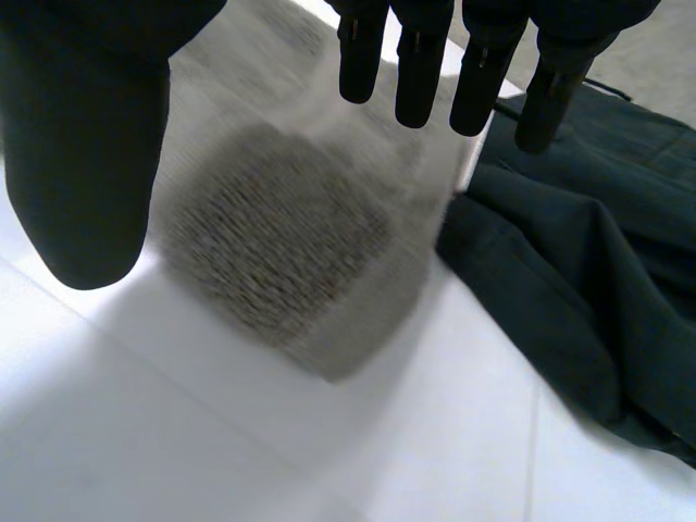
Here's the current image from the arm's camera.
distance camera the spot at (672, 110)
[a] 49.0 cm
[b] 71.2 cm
[a] 49.0 cm
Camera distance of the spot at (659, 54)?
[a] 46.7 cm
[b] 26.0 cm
[a] 46.7 cm
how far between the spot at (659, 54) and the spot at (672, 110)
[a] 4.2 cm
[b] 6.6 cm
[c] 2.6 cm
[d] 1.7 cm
[b] 6.6 cm
